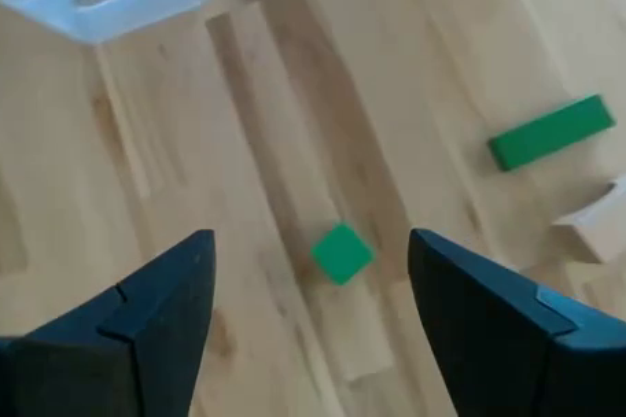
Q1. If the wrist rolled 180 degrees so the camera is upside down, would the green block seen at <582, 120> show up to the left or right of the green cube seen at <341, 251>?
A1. Left

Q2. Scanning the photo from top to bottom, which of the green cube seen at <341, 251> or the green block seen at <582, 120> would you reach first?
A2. The green block

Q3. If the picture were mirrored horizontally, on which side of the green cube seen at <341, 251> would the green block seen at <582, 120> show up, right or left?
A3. Left

